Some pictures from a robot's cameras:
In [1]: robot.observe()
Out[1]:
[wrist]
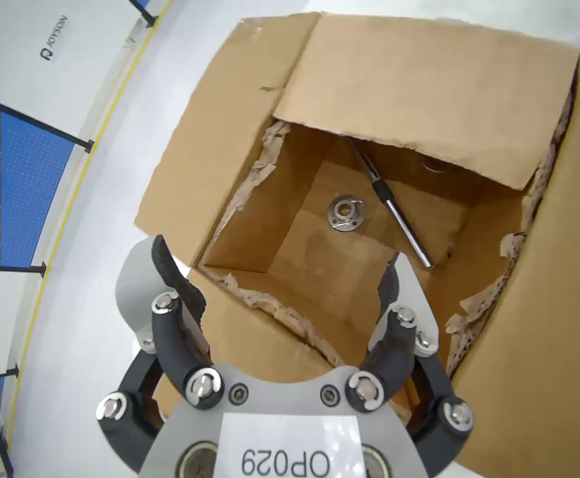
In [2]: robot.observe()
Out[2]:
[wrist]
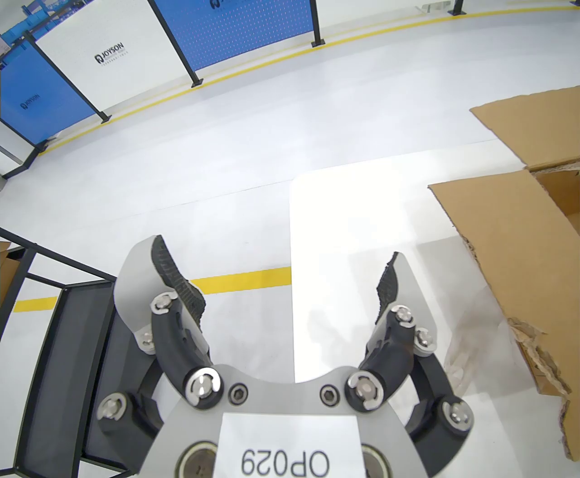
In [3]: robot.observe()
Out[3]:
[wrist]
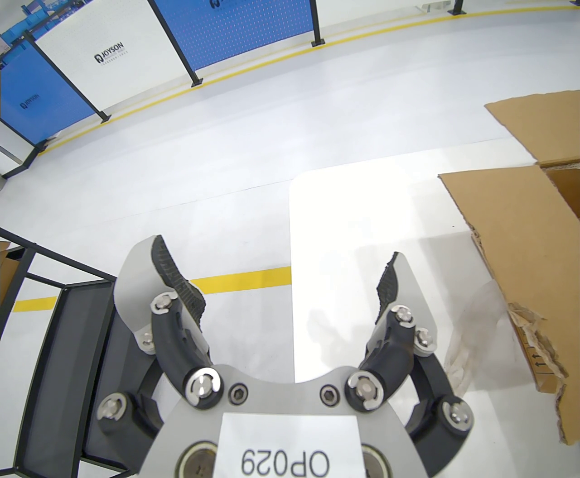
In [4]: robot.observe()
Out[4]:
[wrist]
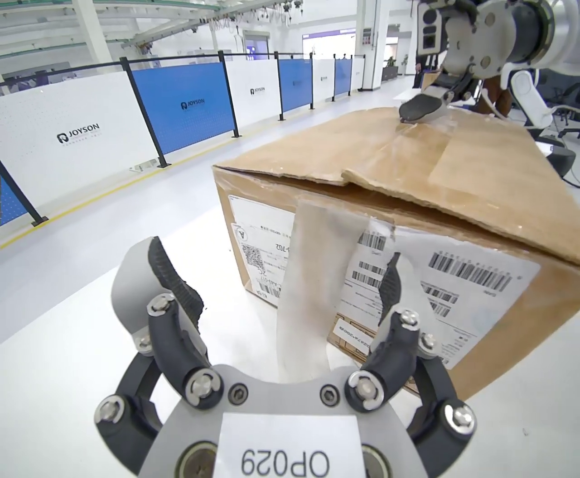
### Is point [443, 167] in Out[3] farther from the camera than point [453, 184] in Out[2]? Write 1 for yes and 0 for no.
1

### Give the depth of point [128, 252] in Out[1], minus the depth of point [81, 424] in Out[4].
138.0 cm

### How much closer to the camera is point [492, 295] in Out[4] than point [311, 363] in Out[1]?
7.7 cm

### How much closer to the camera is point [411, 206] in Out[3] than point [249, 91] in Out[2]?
161.0 cm

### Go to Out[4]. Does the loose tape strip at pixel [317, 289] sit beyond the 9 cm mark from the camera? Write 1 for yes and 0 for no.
1

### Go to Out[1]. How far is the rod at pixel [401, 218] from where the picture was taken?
approximately 28.8 cm

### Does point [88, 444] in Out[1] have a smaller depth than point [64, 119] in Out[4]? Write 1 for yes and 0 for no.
1

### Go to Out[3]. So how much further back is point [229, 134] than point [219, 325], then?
approximately 70.2 cm

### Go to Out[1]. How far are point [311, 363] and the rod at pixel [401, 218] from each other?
approximately 22.1 cm

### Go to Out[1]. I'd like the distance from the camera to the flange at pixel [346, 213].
approximately 33.1 cm

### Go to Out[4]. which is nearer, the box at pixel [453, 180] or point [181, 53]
the box at pixel [453, 180]

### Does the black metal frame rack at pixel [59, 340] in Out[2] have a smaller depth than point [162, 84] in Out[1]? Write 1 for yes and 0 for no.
1

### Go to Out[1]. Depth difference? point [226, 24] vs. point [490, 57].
approximately 137.5 cm

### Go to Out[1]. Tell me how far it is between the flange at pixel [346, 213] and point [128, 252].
approximately 172.2 cm

